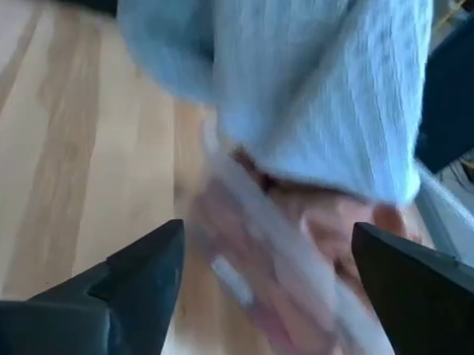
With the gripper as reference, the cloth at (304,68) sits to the right.
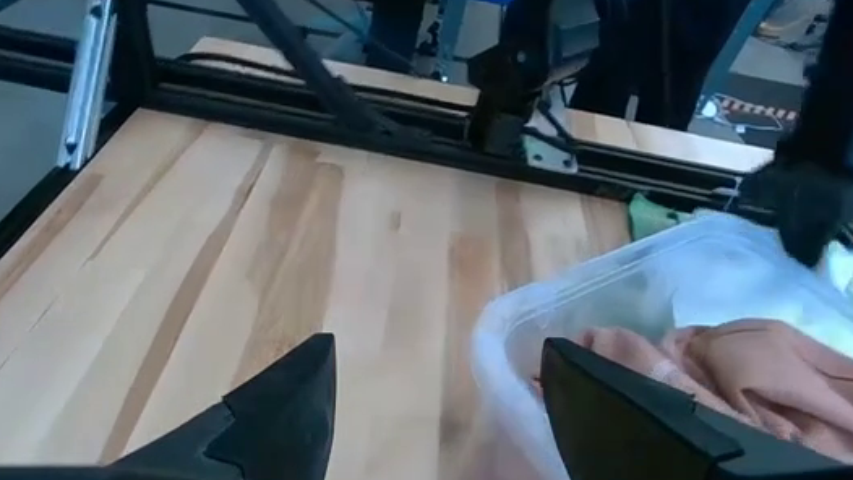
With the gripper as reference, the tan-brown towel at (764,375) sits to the right.
